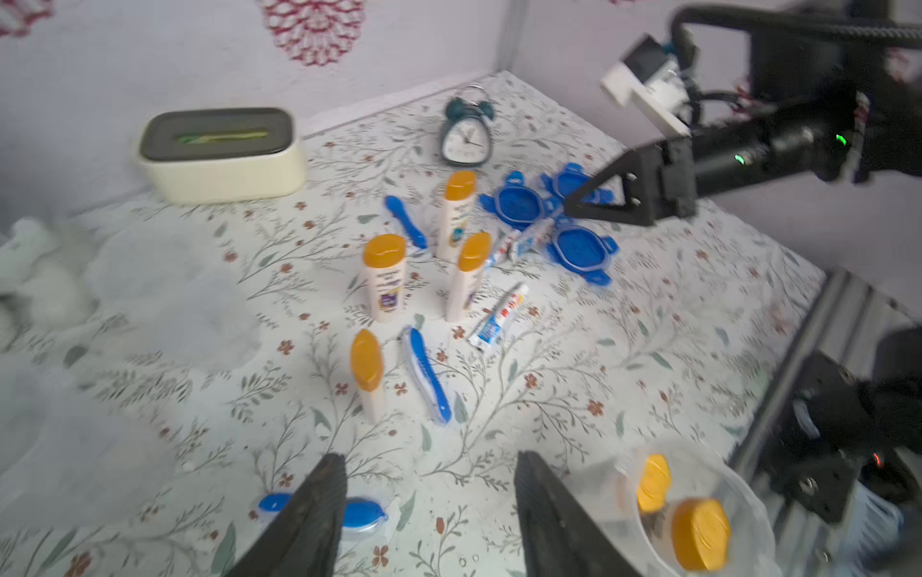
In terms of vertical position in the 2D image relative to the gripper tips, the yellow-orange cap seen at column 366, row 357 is further up.
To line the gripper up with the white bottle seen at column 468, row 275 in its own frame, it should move 30 millimetres to the right and 50 millimetres down.
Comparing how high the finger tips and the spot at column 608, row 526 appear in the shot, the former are higher.
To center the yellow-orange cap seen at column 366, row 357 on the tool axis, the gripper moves 53 millimetres to the left and 64 millimetres down.
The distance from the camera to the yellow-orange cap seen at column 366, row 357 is 239 millimetres.
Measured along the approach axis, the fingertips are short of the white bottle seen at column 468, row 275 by 232 millimetres.
